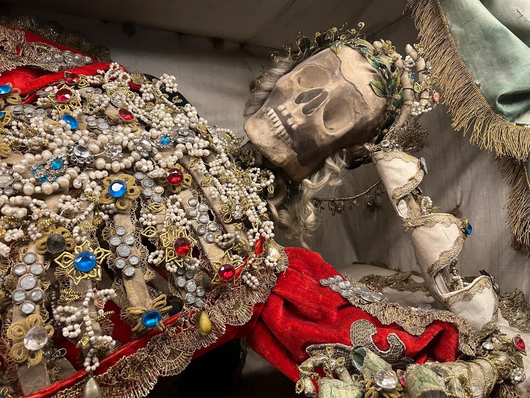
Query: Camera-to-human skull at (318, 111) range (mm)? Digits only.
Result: 680
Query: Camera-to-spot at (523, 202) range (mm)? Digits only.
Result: 711
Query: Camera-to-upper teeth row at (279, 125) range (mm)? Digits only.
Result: 681
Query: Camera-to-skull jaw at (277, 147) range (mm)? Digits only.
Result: 689
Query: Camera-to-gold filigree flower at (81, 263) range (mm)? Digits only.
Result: 522
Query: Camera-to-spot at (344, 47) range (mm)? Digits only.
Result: 715
